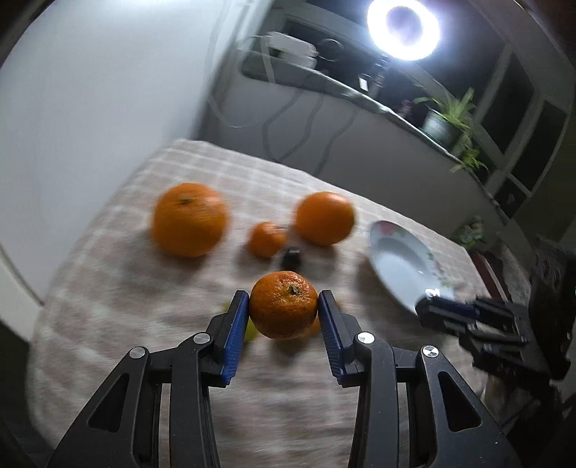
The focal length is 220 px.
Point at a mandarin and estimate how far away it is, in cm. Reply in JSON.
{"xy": [283, 305], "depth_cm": 10.3}
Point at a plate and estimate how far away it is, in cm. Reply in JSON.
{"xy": [396, 266], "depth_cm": 29.5}
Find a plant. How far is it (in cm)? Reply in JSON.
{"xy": [450, 115], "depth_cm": 55.1}
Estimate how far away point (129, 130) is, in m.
0.207
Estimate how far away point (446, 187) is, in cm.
69.3
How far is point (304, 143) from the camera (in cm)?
60.1
